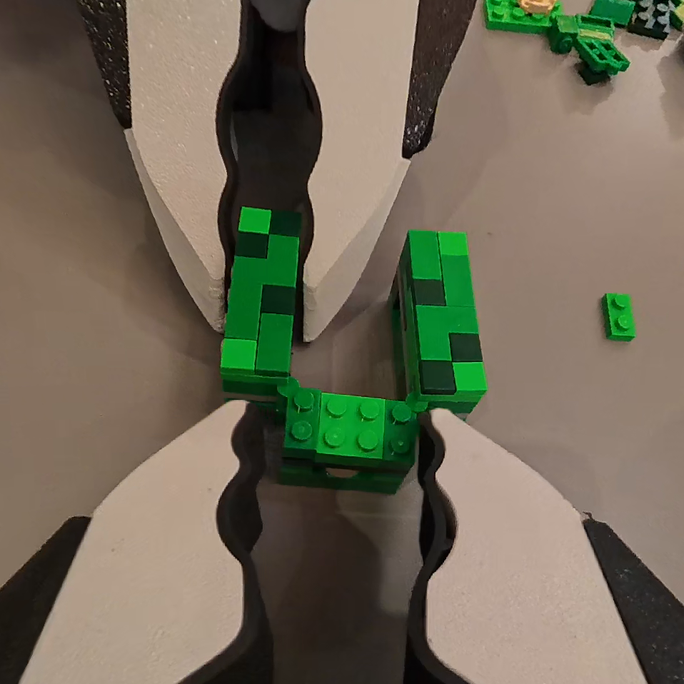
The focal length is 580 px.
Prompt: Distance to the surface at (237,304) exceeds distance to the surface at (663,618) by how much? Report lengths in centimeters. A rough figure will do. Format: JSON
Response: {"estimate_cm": 7}

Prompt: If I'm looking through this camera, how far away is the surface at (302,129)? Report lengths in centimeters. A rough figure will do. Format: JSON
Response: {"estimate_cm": 23}

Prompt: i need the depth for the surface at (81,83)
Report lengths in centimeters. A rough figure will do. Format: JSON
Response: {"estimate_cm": 23}

